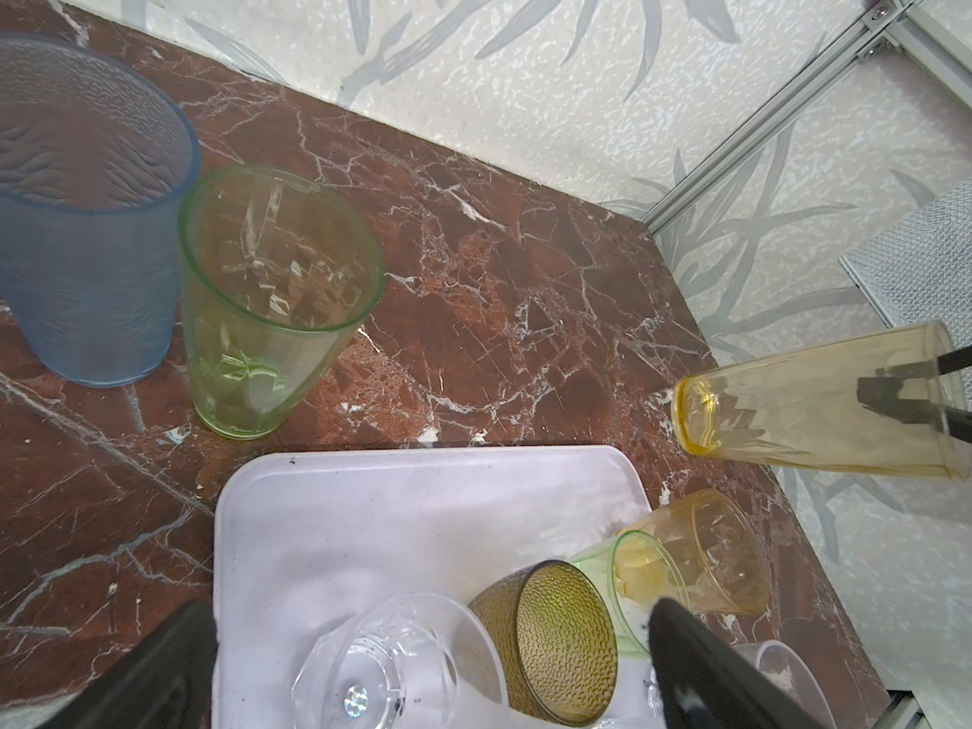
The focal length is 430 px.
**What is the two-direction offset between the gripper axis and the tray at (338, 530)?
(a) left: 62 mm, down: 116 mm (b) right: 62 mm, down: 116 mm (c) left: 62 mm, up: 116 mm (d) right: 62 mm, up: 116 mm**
(a)

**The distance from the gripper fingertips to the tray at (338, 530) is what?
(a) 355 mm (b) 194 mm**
(b)

